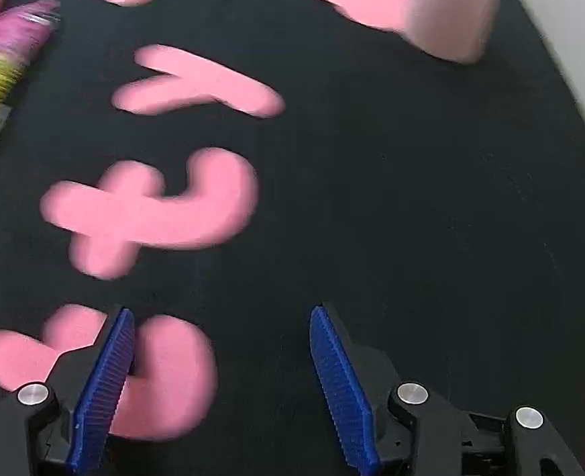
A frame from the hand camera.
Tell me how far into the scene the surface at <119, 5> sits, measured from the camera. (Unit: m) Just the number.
0.206

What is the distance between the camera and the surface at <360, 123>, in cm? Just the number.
17.6

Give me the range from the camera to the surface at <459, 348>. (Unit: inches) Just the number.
5.2

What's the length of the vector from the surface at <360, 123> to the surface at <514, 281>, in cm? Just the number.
9.3

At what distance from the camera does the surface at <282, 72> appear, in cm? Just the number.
18.6

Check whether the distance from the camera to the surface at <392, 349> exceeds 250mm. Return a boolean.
False

